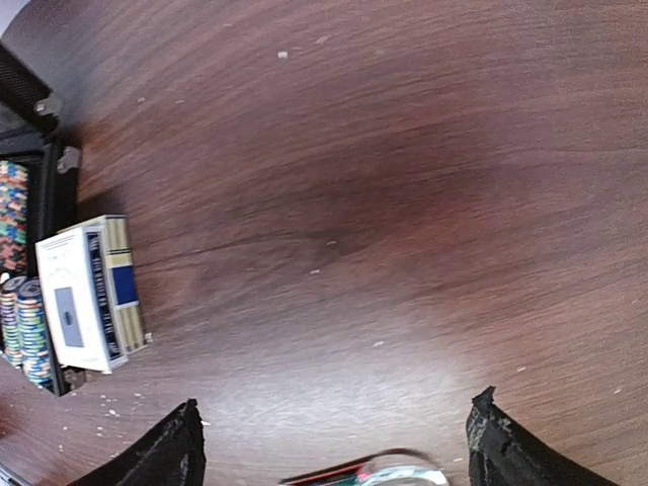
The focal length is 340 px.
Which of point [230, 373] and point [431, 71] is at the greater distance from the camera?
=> point [230, 373]
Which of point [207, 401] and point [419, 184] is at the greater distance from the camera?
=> point [207, 401]
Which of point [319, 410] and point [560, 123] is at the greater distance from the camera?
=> point [319, 410]
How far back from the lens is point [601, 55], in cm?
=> 12.3
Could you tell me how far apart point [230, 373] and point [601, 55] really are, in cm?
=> 27.6
